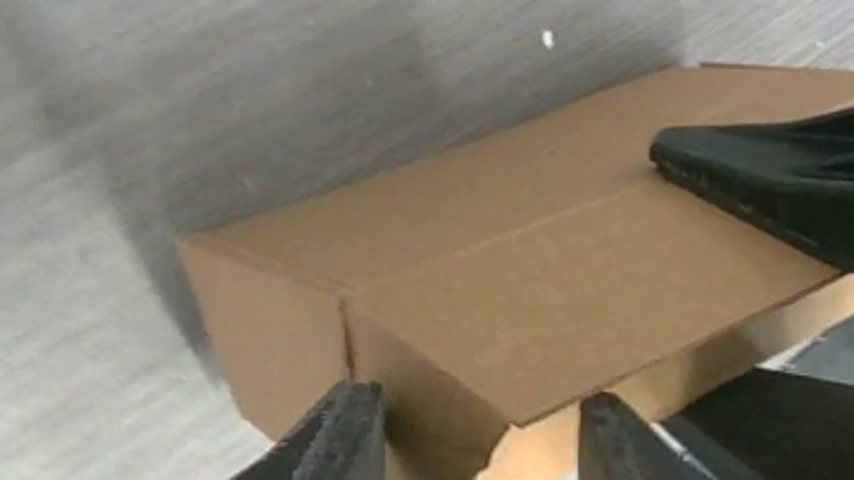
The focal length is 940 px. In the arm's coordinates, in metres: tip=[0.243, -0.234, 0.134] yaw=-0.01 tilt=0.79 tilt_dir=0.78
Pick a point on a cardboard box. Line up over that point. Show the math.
Cardboard box: at (515, 274)
Spot straight below the gripper: (239, 244)
Gap right in the image ≈ 0.018 m
Gap up in the image ≈ 0.013 m (as if seen from straight overhead; perspective puts the point's pixel below the landing spot)
Image right, in the arm's axes = (cos(yaw), sin(yaw)) = (cos(-0.01), sin(-0.01)) = (1.000, -0.010)
Image up, in the arm's axes = (-sin(yaw), cos(yaw)) = (0.010, 1.000)
Move = gap right · image right + gap up · image up = 0.018 · (1.000, -0.010) + 0.013 · (0.010, 1.000) = (0.018, 0.013) m
Goal = tip + move = (0.243, -0.234) + (0.018, 0.013) = (0.261, -0.221) m
Length of the move = √(0.018² + 0.013²) = 0.022 m
Lined up already (within 0.02 m)? 0.022 ≥ 0.02, so no
